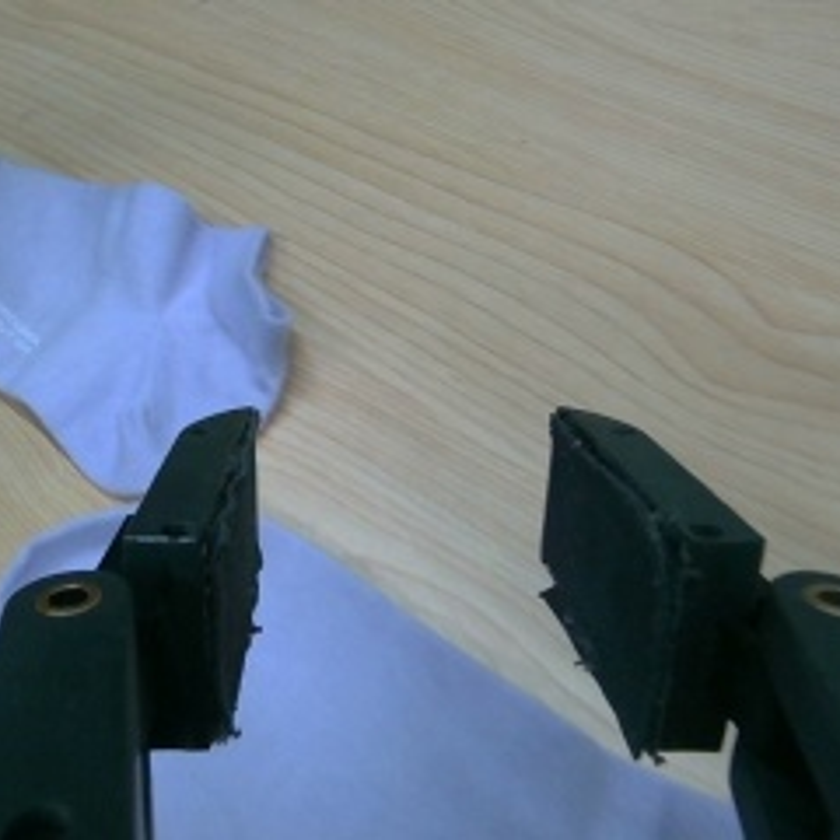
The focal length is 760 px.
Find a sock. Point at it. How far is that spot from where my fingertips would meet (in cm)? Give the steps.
Where the fingertips would meet: pixel (398, 463), depth ≈ 11.2 cm
Sock: pixel (96, 302), depth ≈ 22.9 cm
Forward = object depth − fingertip depth = 22.9 − 11.2 = 11.7 cm
Right of the fingertips ≈ -8.2 cm
Down from the fingertips ≈ -4.2 cm
Distance = √(forward² + right² + down²) = √(11.7² + (-8.2)² + (-4.2)²) = 14.9 cm
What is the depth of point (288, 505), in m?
0.187
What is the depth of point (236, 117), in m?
0.288
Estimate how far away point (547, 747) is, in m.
0.142
